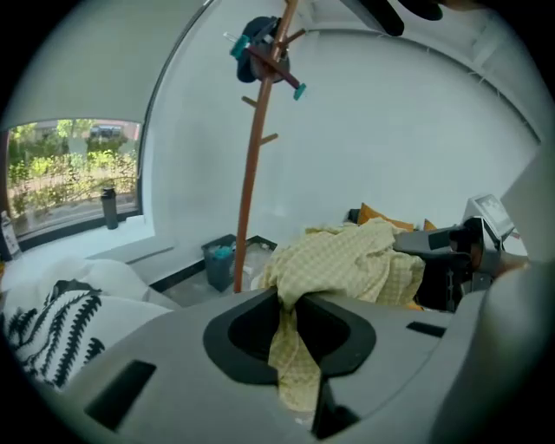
<question>What's the camera's distance to the spot at (393, 142)? Tell me briefly.</question>
<answer>790 millimetres, roughly.</answer>
<question>Please determine whether the spot at (250, 192) is closer to the camera than the small bin at pixel (218, 262). Write 1 for yes and 0 for no.</question>
<answer>1</answer>
<question>What's the depth of the wooden coat stand at pixel (256, 146) in this frame? Answer in a sentence.</question>
<answer>It's 326 millimetres away.</answer>
<question>Please tell me the depth of the spot at (400, 219) as seen from the camera. Tell me briefly.</question>
<answer>Close to 897 millimetres.</answer>
